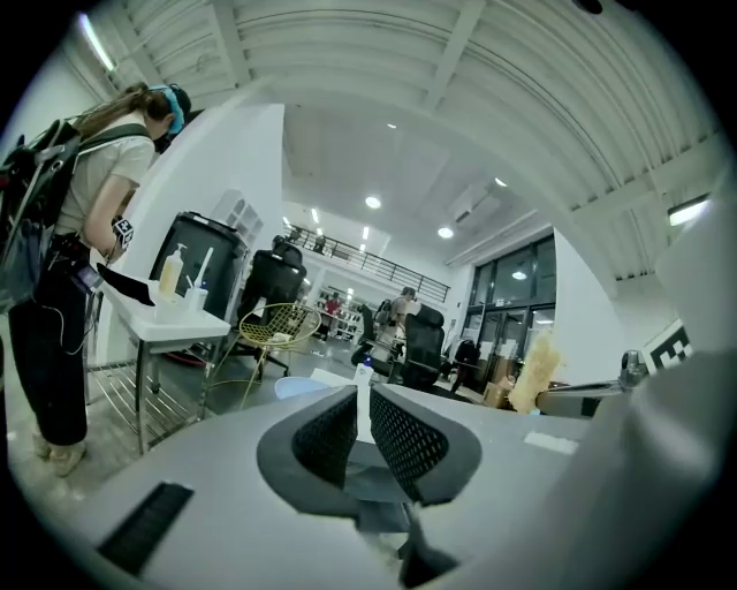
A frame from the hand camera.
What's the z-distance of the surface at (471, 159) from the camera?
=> 311.1 centimeters
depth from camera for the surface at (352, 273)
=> 593.6 centimeters
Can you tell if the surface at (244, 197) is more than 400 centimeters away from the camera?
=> No
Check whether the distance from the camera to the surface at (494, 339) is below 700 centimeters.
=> Yes
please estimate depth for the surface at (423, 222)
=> 574.7 centimeters
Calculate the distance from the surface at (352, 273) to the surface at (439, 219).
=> 349.0 centimeters
